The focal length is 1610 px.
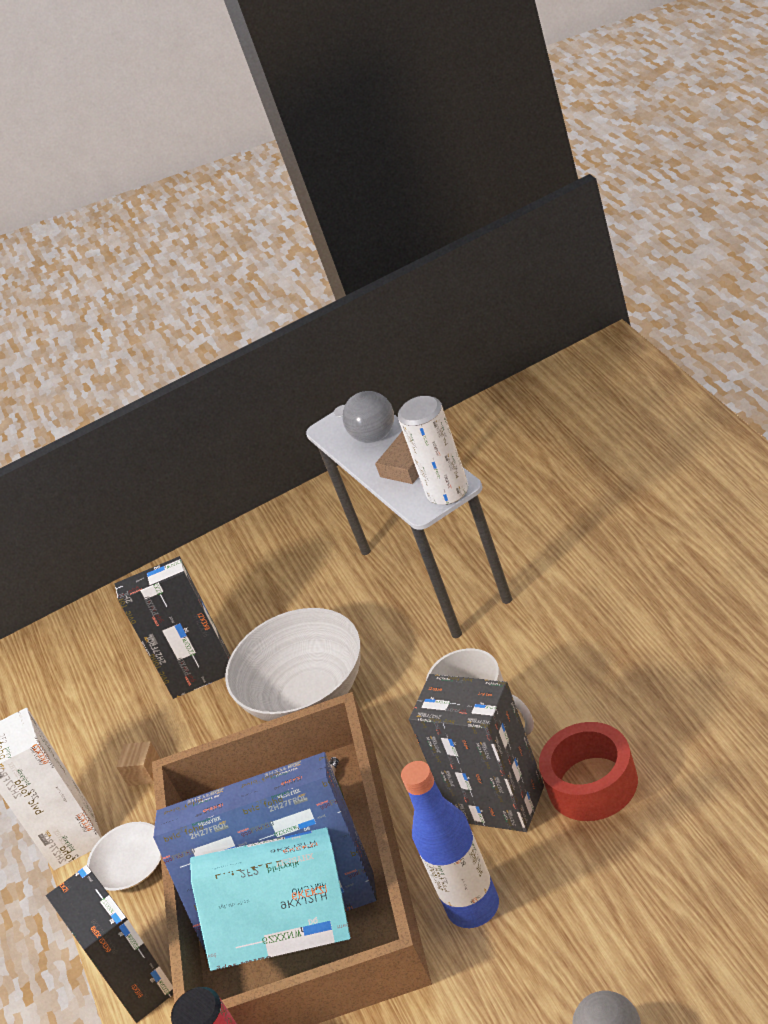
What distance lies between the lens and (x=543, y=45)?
2652 mm

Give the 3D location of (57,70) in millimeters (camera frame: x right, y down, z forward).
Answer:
(-928, -1254, 4578)

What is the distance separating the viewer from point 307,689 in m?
2.085

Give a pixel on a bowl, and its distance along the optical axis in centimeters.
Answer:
(125, 856), 196.1 centimeters

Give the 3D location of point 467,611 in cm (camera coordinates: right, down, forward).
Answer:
(10.9, 13.0, 211.2)

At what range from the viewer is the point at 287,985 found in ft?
5.471

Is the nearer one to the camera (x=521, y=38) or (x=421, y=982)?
(x=421, y=982)

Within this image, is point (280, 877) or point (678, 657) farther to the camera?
point (678, 657)

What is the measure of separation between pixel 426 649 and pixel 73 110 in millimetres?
3055

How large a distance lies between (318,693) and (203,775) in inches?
7.46

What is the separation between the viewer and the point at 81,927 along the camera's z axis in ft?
5.610

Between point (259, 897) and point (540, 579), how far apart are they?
63.4 centimetres

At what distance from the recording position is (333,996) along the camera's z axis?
168.8 centimetres

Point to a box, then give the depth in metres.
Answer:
[44, 792], 1.911 metres

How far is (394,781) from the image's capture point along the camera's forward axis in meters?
1.931

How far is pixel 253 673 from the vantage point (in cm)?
209.8

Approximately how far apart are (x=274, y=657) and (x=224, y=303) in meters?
2.208

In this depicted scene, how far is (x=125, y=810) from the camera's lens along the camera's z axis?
2.024 m

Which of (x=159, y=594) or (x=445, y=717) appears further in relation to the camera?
(x=159, y=594)
